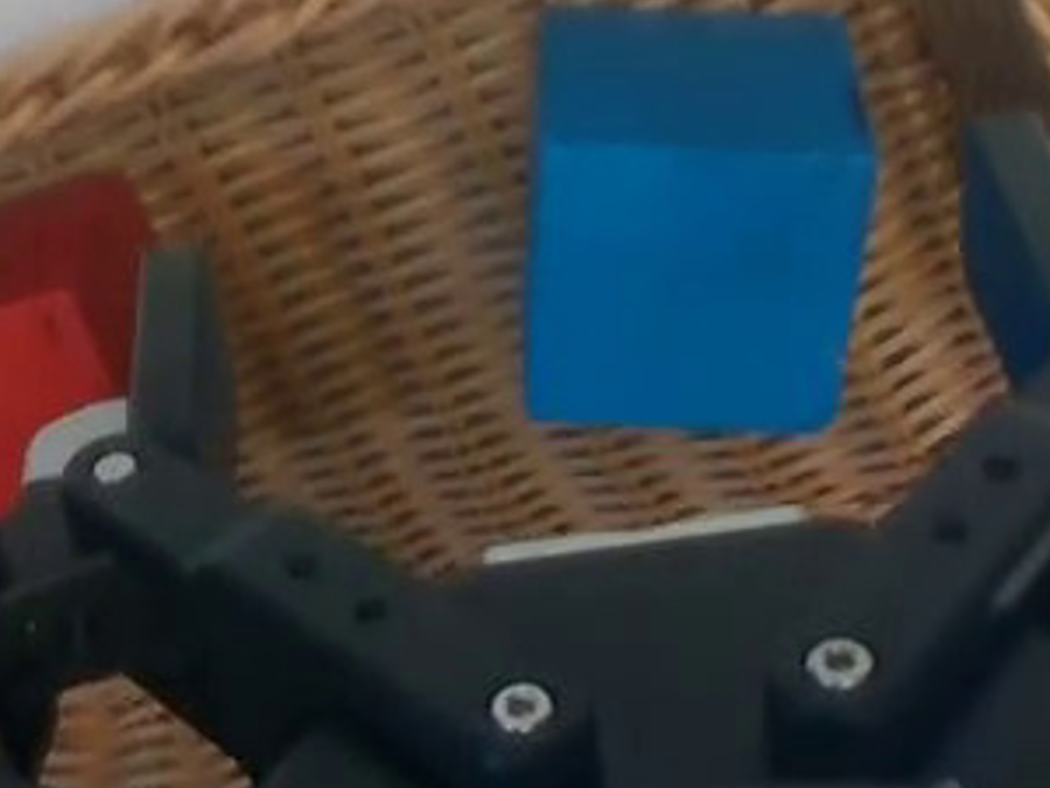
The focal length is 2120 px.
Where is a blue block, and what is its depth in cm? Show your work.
Location: (701, 141)
Opposite edges: (692, 430), (710, 17)
Size in the image = sqrt((710 - 692)^2 + (430 - 17)^2) = 413 px
Physical size ≈ 6.7 cm
Distance = focal length * physical size / size in the image = 2120 * 6.7 / 413 = 34.4 cm
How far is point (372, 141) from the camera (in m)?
0.378
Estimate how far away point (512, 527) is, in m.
0.425
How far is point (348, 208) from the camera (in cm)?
38.6
